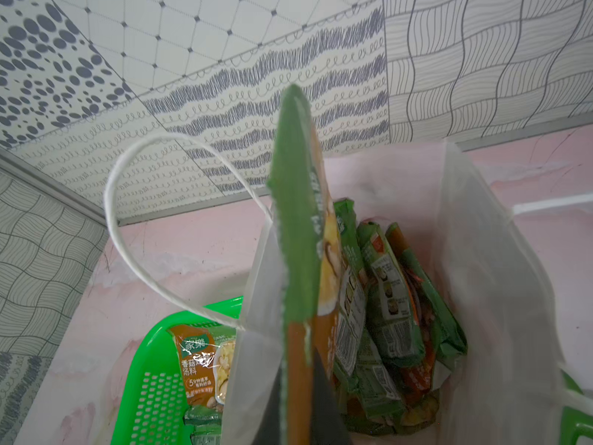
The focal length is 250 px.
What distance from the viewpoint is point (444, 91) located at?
404 mm

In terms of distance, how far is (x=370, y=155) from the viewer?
0.632ft

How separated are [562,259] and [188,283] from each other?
0.62m

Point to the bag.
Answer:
(492, 270)

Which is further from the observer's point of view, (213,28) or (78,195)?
(78,195)

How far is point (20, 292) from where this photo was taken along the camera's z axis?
1.835 ft

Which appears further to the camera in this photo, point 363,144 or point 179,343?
point 363,144

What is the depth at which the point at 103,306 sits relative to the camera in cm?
58.1

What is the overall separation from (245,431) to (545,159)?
0.55m

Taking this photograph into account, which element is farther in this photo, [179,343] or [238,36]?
[179,343]

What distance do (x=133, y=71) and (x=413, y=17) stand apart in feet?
1.39

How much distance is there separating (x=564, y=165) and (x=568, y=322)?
23.4 centimetres

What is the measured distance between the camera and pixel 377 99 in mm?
420

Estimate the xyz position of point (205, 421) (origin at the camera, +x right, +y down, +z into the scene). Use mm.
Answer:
(-132, 270, 369)

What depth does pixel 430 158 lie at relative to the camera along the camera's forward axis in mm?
183

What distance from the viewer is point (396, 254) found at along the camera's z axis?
24.9 cm

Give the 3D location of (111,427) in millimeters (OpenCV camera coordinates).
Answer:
(-318, 327, 433)

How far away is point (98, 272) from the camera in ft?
2.12

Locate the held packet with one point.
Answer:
(299, 231)
